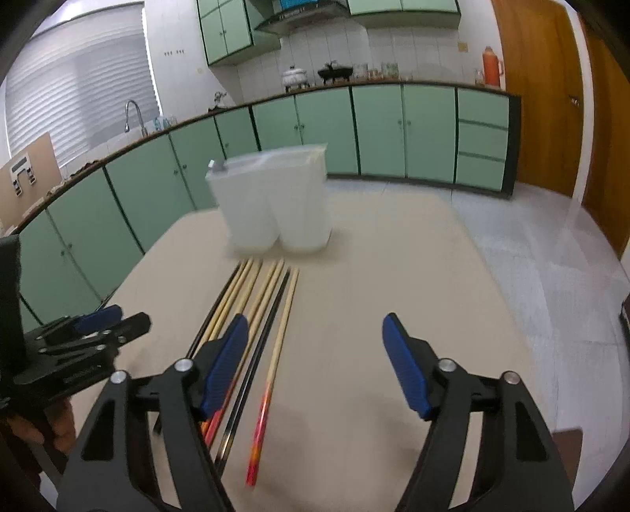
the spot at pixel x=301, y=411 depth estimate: 15.8cm
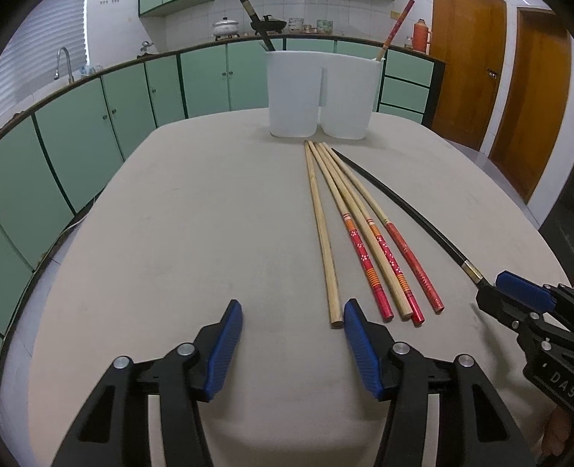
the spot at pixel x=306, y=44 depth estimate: 125.1cm
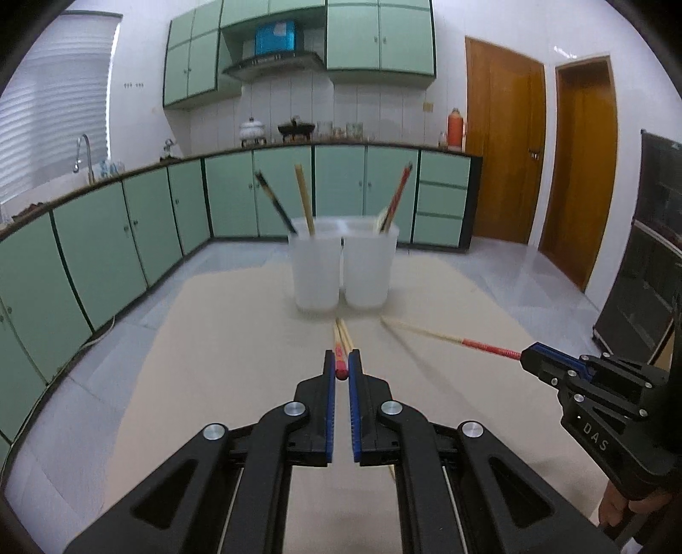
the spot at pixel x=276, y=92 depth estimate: 181.3cm
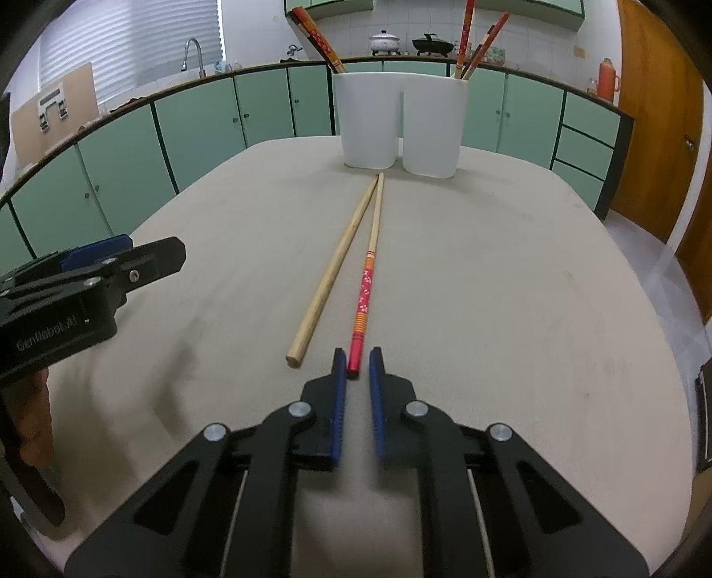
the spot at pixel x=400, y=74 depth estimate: 21.3cm
